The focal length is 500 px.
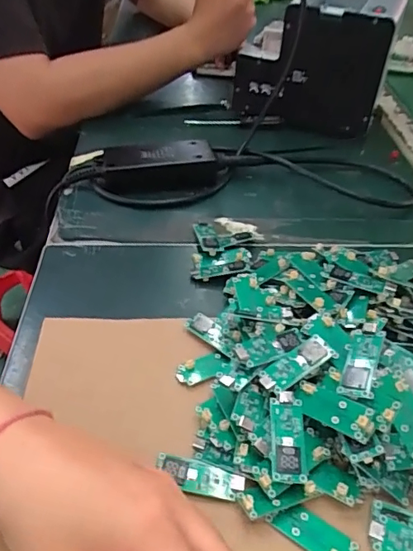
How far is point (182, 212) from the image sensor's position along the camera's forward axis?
1.590 feet

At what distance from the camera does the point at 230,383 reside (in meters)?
0.301

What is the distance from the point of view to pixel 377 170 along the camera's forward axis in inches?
22.11

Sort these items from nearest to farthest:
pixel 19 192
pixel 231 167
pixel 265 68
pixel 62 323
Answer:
pixel 62 323 → pixel 231 167 → pixel 265 68 → pixel 19 192

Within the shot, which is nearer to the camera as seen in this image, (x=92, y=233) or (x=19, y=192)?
(x=92, y=233)

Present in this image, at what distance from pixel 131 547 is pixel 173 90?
62.0 cm

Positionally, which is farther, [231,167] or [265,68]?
[265,68]

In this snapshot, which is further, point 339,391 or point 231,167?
point 231,167

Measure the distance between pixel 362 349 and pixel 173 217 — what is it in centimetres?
23.8

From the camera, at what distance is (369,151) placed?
1.973 ft

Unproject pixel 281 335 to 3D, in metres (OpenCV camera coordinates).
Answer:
(0.049, 0.040, 0.327)

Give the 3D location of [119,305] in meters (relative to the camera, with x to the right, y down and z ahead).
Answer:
(-0.076, 0.026, 0.436)

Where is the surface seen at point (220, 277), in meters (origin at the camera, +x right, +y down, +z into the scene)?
(0.012, 0.001, 0.414)

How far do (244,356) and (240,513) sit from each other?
0.089m

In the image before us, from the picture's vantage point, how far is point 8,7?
1.849 feet

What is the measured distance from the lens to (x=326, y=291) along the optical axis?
360 mm

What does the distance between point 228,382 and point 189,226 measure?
0.675 feet

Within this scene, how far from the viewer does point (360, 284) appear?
0.360 metres

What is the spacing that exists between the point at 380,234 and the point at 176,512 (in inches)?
13.85

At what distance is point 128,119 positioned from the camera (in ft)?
1.991

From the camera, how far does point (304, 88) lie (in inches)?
23.71

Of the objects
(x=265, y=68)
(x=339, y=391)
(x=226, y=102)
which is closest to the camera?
(x=339, y=391)

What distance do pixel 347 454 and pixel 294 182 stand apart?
31.6 centimetres
